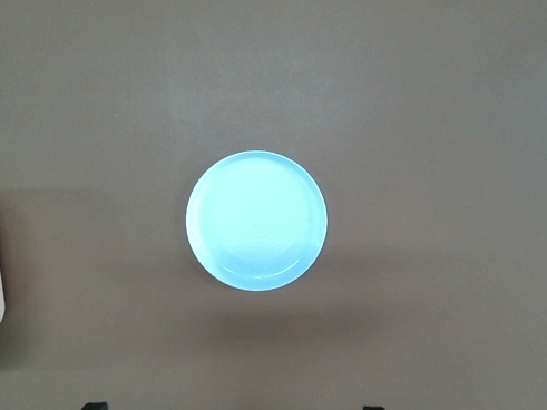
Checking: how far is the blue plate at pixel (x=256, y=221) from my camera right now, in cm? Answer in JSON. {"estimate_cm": 58.0}
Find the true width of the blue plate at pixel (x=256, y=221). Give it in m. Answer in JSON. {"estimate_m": 0.186}
